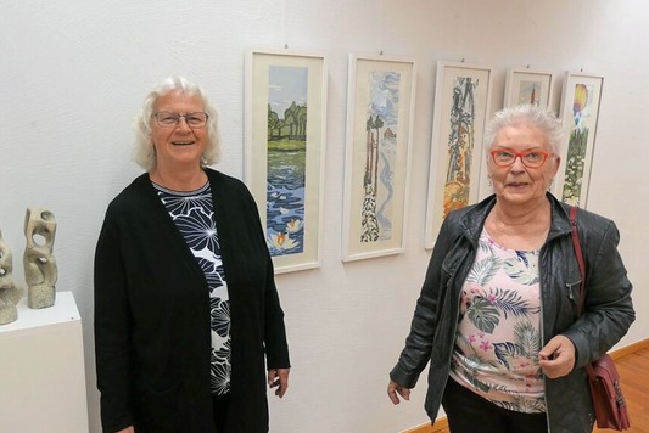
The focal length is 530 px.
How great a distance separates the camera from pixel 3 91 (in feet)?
4.99

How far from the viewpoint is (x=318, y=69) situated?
205cm

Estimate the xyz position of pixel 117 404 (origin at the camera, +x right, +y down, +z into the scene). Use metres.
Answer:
(-0.57, 0.52, 1.45)

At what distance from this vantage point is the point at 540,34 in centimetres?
279

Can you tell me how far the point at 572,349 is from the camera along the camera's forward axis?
1358 millimetres

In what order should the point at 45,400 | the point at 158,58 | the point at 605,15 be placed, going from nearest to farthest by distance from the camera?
1. the point at 45,400
2. the point at 158,58
3. the point at 605,15

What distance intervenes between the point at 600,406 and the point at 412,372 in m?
0.53

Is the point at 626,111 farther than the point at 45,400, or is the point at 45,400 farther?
the point at 626,111

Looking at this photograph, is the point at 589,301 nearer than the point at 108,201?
Yes

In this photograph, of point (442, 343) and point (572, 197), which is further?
point (572, 197)

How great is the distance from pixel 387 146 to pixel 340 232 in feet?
1.44

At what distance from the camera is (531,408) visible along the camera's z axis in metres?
1.47

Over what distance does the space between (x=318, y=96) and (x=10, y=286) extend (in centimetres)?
125

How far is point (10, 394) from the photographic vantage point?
1.36 metres

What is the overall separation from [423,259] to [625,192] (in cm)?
173

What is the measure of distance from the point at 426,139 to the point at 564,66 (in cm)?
107

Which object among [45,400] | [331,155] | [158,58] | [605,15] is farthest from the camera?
[605,15]

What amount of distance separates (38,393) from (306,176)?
1.19 metres

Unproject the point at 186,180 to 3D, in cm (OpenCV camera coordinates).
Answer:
(-41, -11, 155)

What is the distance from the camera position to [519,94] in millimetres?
2722

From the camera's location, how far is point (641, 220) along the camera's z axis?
3618mm

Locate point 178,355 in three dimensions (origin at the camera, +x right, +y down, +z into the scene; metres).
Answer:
(-0.41, 0.39, 1.46)

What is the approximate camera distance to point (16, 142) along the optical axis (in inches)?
61.6
